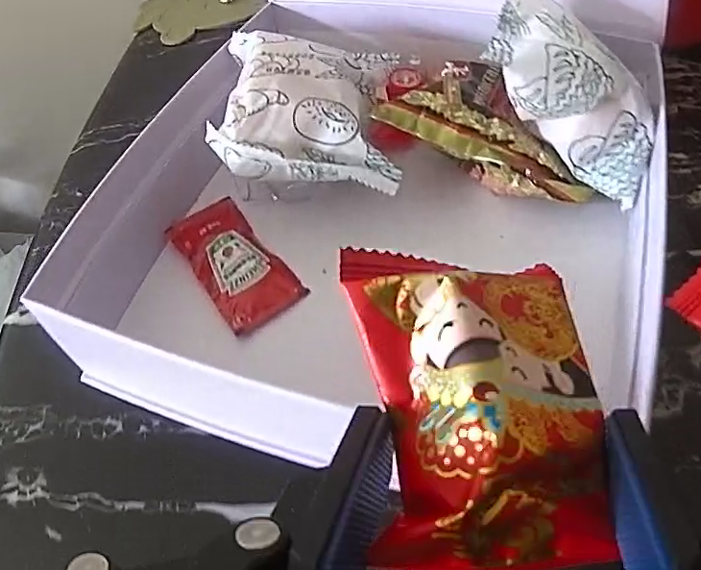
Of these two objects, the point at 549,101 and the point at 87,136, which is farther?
the point at 87,136

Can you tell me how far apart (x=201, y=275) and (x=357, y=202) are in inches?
3.24

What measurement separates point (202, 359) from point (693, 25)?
1.197ft

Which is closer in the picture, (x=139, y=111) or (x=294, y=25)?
(x=294, y=25)

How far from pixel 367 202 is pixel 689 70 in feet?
0.779

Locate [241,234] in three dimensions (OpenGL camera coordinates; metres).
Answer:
(-0.052, 0.023, -0.274)

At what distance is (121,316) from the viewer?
263 millimetres

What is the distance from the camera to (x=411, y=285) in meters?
0.116

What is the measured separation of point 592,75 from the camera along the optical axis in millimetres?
205

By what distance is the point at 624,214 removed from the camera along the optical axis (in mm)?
253

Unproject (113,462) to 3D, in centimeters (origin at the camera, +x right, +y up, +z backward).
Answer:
(-10.1, -7.2, -22.4)

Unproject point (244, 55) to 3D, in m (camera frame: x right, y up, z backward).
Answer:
(-0.058, 0.114, -0.282)

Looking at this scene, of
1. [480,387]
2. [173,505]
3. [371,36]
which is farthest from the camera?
[371,36]

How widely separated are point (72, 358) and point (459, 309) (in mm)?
193

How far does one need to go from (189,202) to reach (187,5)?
0.875 ft

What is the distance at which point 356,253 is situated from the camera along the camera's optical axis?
12.3cm

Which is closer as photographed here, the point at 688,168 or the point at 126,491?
the point at 126,491

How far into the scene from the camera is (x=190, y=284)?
26.8 centimetres

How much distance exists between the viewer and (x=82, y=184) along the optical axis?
1.112 feet

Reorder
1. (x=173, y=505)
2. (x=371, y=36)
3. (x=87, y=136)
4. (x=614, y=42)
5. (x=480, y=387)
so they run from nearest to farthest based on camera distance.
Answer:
(x=480, y=387)
(x=173, y=505)
(x=614, y=42)
(x=371, y=36)
(x=87, y=136)

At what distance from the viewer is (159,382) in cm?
20.6

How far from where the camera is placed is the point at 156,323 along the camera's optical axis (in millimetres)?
258

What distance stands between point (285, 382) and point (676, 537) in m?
0.176
